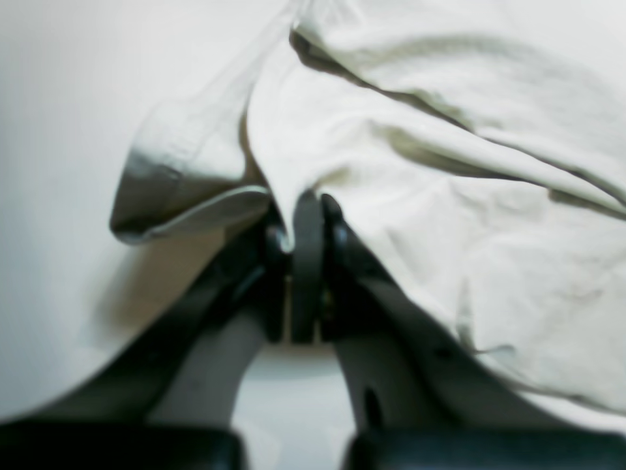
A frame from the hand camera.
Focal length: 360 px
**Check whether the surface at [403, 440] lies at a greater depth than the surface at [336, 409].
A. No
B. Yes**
A

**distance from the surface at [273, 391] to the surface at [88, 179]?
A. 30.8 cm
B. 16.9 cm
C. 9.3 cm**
B

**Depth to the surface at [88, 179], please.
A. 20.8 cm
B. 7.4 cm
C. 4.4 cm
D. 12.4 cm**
A

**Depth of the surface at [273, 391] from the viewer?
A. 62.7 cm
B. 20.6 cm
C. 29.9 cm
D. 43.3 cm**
B

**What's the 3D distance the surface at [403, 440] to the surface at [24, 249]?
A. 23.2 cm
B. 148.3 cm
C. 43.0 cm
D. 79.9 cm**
A

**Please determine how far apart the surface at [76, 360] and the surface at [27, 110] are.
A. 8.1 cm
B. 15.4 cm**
B

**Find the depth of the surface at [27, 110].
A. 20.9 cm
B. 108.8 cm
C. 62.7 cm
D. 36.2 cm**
A

